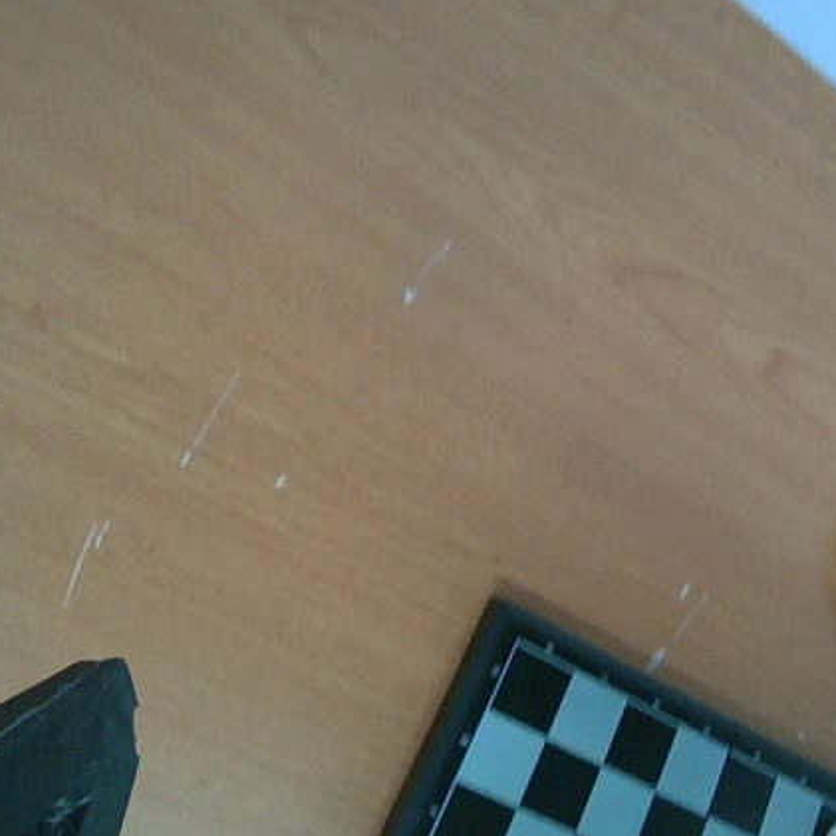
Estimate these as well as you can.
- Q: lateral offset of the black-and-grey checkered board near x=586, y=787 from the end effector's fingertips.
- 1.7 inches right
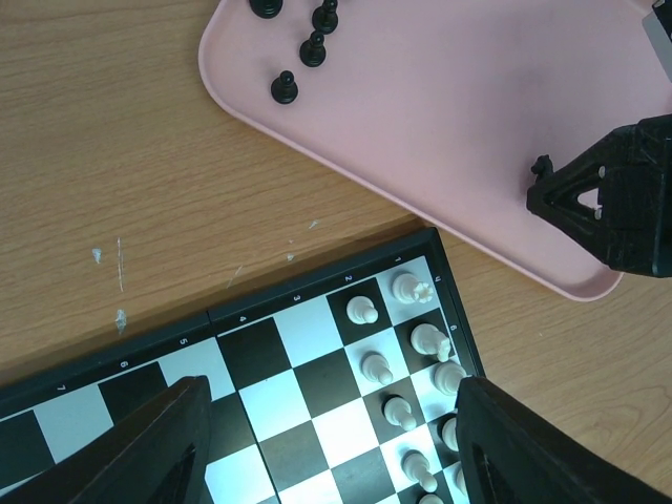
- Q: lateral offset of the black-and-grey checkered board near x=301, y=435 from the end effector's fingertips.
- 0.7 inches left
